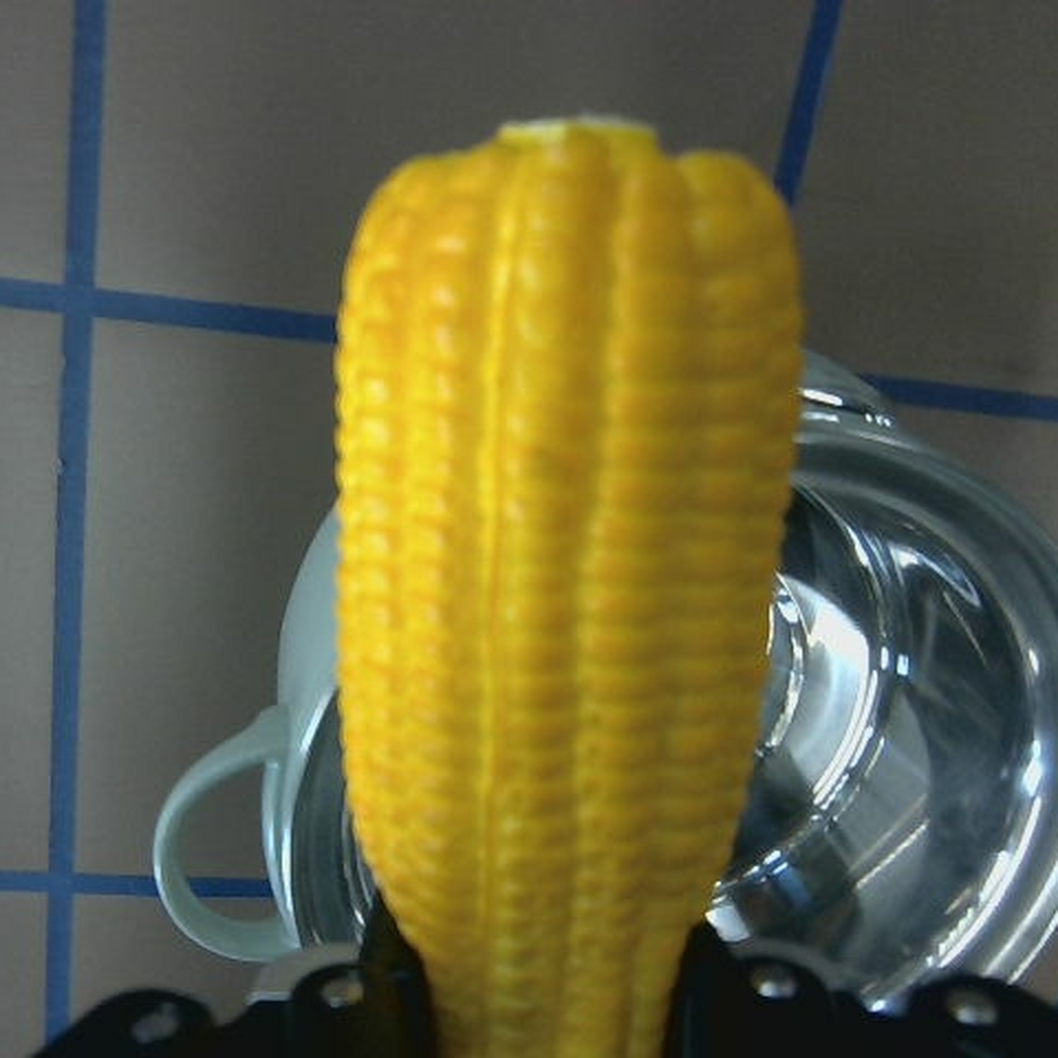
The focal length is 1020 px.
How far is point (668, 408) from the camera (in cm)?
9.3
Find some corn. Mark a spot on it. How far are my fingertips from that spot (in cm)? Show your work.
Where the fingertips would meet: at (520, 898), depth ≈ 16.0 cm
Corn: at (571, 320), depth ≈ 8.9 cm
Ahead = object depth - fingertip depth = 8.9 - 16.0 = -7.1 cm
Right of the fingertips ≈ -0.1 cm
Down from the fingertips ≈ -7.7 cm
Straight-line distance = √(ahead² + right² + down²) = √((-7.1)² + (-0.1)² + (-7.7)²) = 10.5 cm
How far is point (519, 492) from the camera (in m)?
0.095
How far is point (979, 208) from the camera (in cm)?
37.2
